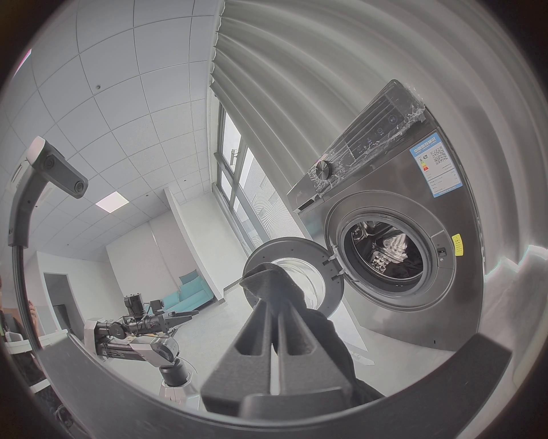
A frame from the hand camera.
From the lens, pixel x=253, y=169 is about two hundred twenty-eight centimetres away.
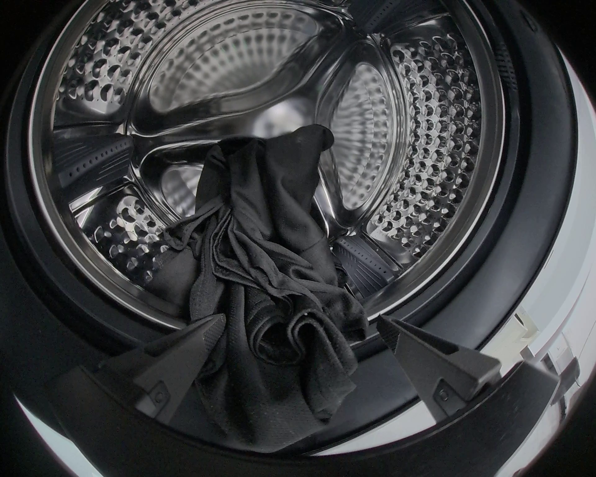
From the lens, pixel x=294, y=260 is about thirteen centimetres away.
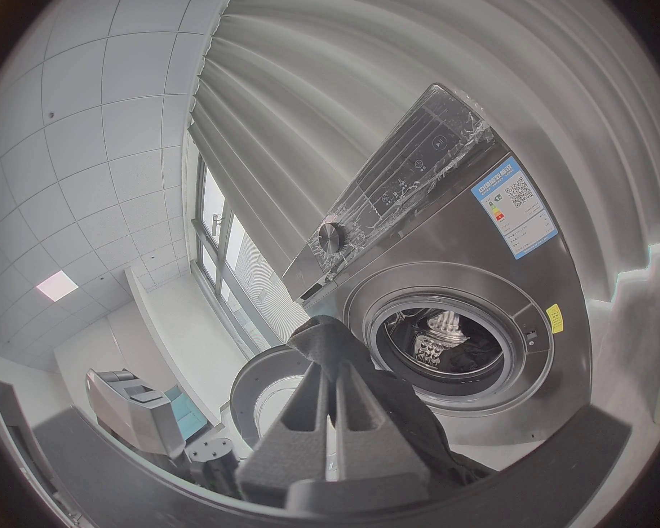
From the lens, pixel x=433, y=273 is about twenty-seven centimetres away.
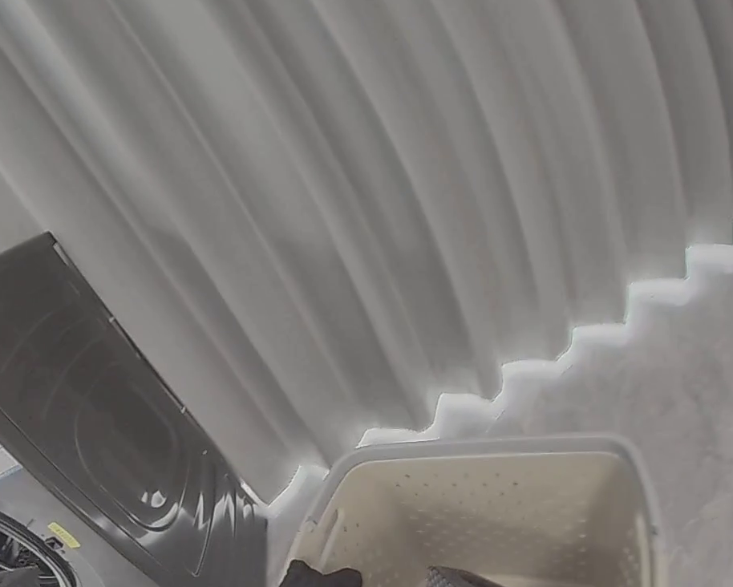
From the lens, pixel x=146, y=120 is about sixty-five centimetres away.
